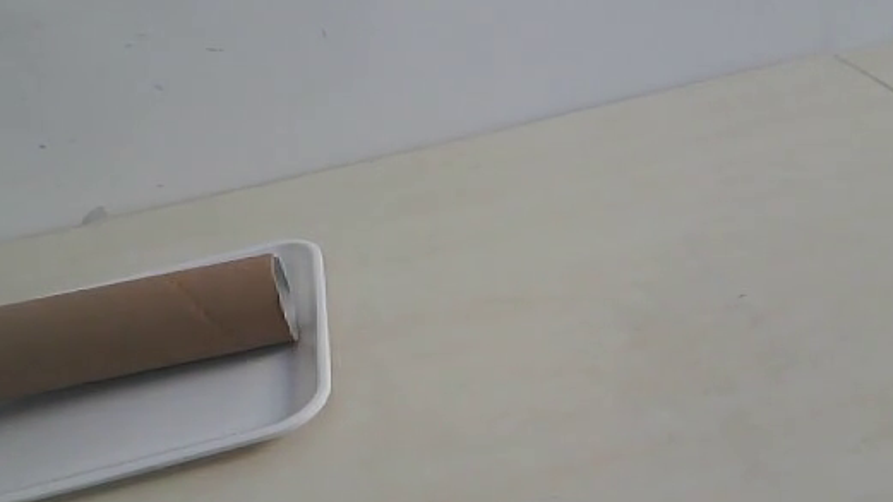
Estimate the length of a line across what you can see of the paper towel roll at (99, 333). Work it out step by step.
Actual size ≈ 4.9 cm
Edge pixels: (90, 288), (108, 377)
Size in the image = √((108 − 90)² + (377 − 288)²) = 91 px
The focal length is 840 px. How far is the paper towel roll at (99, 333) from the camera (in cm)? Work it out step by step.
Depth = focal length × actual size ÷ size in the image = 840 × 4.9 ÷ 91 = 45.2 cm
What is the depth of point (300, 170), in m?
0.690
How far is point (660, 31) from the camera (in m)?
0.672
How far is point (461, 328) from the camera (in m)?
0.480
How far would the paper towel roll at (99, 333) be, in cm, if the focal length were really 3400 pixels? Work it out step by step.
Depth = focal length × actual size ÷ size in the image = 3400 × 4.9 ÷ 91 = 183.1 cm
